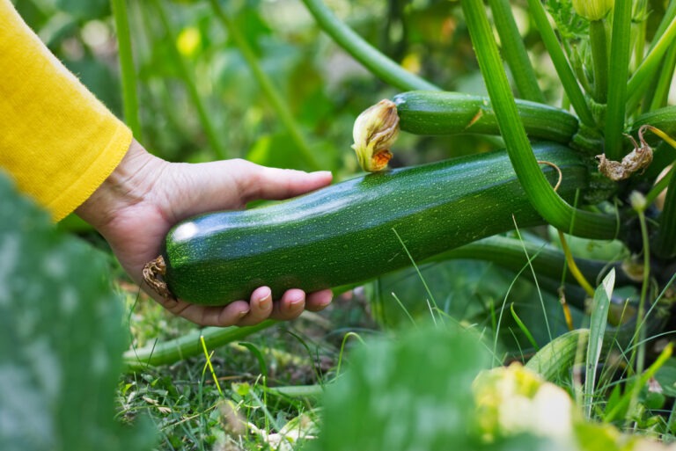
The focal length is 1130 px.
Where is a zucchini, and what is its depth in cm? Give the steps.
Location: (352, 228)
Endpoints: (148, 277), (584, 171)
Apparent span = √((584 - 148)² + (277 - 171)²) = 449 px
True span ≈ 31.2 cm
Depth = focal length × true span / apparent span = 1130 × 31.2 / 449 = 78.5 cm
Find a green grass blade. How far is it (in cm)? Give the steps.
Location: (596, 336)
Endpoints: (585, 415), (608, 272)
Apparent span = √((608 - 585)² + (415 - 272)²) = 145 px
True span ≈ 8.8 cm
Depth = focal length × true span / apparent span = 1130 × 8.8 / 145 = 68.6 cm
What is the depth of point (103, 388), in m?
0.508
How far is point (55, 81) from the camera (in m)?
0.786
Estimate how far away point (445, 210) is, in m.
0.788
